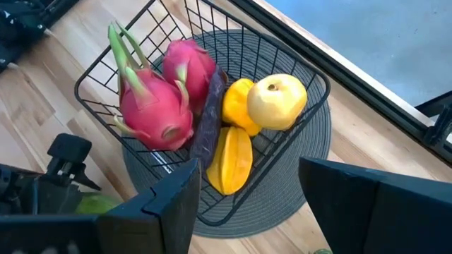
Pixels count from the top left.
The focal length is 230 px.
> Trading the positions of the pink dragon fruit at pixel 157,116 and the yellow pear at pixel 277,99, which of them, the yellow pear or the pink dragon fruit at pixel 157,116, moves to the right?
The pink dragon fruit.
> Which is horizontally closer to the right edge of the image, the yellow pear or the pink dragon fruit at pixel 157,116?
The yellow pear.
